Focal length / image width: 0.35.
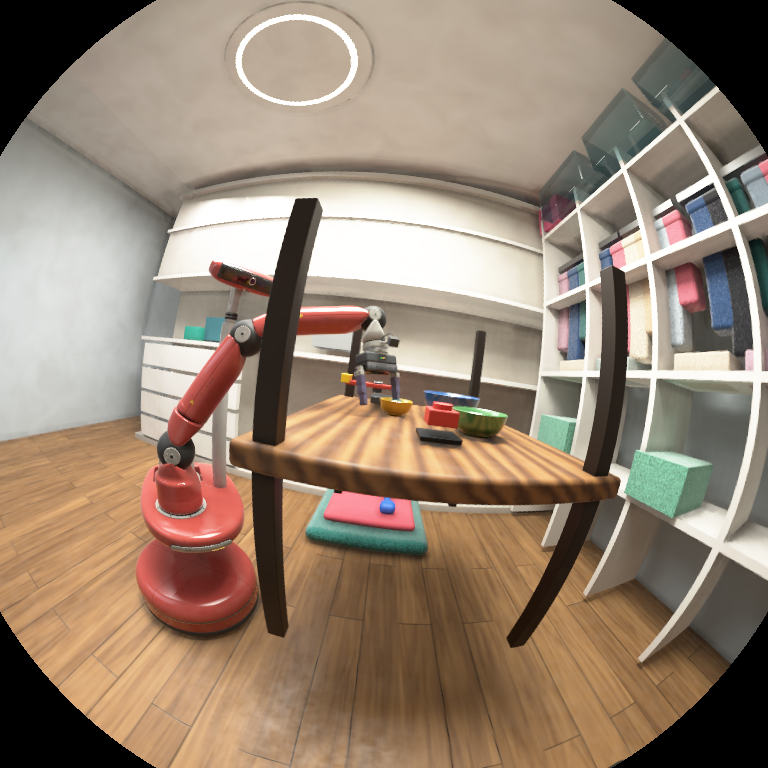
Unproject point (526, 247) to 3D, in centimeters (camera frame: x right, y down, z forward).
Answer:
(109.2, -104.6, 167.9)

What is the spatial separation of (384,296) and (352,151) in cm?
125.2

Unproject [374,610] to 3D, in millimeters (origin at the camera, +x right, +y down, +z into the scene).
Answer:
(-37, 883, 789)

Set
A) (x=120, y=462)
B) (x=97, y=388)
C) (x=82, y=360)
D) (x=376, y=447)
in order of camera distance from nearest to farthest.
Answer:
(x=376, y=447) < (x=120, y=462) < (x=82, y=360) < (x=97, y=388)

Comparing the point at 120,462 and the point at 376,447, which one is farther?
the point at 120,462

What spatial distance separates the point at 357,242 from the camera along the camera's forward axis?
1.74 metres

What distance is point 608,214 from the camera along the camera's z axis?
39.84 inches

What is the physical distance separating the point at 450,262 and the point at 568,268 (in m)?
0.88

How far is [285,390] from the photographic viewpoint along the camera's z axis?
0.33 metres

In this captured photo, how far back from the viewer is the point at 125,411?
7.053 ft

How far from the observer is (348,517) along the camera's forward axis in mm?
1297

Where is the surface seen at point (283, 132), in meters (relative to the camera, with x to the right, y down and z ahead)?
(-0.743, -1.859, 1.269)

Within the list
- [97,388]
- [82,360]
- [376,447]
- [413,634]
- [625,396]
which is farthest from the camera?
[97,388]

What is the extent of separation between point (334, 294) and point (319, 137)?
1341 mm

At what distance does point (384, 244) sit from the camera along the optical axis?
68.22 inches

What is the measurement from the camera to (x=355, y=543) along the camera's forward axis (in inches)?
46.47

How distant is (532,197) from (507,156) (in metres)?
0.53

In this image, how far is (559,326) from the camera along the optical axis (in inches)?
62.98

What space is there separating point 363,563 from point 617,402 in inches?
48.70

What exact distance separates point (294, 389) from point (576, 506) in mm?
2198

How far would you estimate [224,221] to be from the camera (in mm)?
1716

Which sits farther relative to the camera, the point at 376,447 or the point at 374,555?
the point at 374,555

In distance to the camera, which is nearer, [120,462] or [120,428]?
[120,462]
